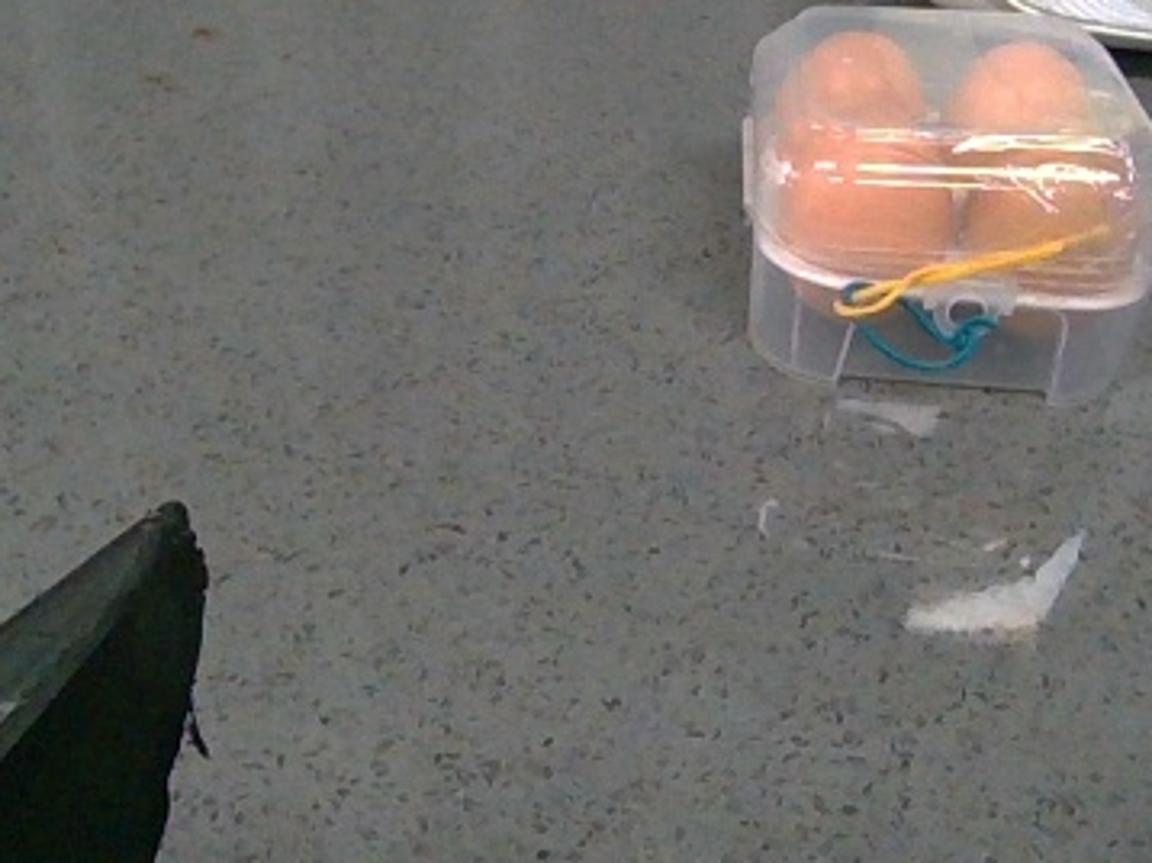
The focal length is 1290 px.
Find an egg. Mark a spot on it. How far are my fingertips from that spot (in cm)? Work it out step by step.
Where the fingertips would meet: pixel (722, 554), depth: about 10.2 cm
Egg: pixel (857, 78), depth: about 33.4 cm
Forward = object depth - fingertip depth = 33.4 - 10.2 = 23.2 cm
Right of the fingertips: about 5.5 cm
Down from the fingertips: about -7.5 cm
Distance = sqrt(forward^2 + right^2 + down^2) = sqrt(23.2^2 + 5.5^2 + (-7.5)^2) = 25.0 cm
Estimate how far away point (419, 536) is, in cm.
26.8
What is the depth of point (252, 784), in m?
0.217
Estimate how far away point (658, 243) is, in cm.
37.3
